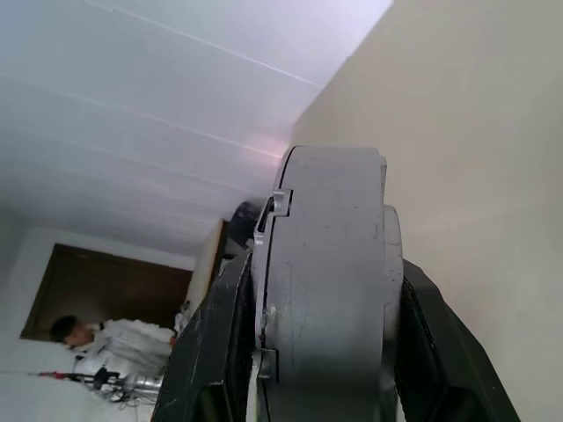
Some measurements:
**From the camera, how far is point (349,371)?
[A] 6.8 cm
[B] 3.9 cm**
A

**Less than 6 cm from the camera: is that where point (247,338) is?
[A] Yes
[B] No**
B

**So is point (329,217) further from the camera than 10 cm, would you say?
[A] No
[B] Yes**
A

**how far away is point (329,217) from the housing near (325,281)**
1.6 cm

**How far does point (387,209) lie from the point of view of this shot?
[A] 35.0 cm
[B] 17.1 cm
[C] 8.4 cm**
C

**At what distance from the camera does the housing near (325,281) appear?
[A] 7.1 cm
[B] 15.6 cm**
A

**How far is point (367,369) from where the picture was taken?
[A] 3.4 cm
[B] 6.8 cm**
B

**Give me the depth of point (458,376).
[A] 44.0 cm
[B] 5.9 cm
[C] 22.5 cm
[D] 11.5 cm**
B

